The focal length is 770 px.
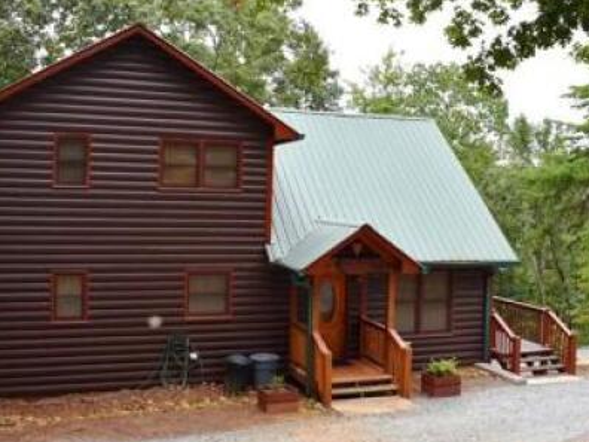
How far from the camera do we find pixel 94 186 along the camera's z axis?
585 inches

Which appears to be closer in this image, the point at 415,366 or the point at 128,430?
the point at 128,430

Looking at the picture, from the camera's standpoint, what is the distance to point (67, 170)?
14779mm

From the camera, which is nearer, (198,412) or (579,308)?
(198,412)

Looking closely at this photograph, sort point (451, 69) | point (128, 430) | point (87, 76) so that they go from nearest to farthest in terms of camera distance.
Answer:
point (128, 430) < point (87, 76) < point (451, 69)

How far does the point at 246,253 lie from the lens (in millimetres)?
15893

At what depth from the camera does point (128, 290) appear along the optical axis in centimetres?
1509

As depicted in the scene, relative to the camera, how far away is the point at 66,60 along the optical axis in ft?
46.8

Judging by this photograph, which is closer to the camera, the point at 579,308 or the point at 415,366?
the point at 415,366

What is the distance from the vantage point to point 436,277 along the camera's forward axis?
57.2 feet

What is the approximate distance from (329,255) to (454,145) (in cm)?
1804

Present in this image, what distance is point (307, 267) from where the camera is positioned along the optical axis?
14373 millimetres

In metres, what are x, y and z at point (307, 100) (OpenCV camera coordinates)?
(0.51, -4.81, 30.75)

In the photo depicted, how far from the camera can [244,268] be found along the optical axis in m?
15.9

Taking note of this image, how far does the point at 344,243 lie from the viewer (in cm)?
1454

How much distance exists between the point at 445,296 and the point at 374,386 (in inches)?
142

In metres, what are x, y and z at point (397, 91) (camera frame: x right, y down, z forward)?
(4.35, -5.44, 32.25)

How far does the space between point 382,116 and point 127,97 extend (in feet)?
25.4

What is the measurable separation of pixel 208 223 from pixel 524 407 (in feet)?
23.0

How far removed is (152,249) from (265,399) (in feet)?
12.4

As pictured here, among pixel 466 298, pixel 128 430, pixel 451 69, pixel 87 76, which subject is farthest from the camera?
pixel 451 69

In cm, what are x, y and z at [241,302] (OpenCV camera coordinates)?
(-108, 167, 1587)

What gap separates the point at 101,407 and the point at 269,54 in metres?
17.5
